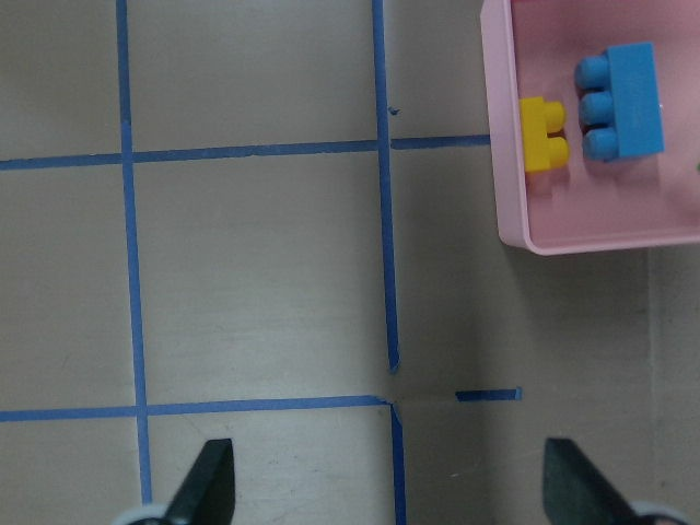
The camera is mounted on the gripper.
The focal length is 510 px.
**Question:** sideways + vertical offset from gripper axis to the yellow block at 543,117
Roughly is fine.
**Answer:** Right by 15 centimetres, up by 15 centimetres

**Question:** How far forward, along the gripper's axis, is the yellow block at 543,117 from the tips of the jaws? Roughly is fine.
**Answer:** 29 centimetres

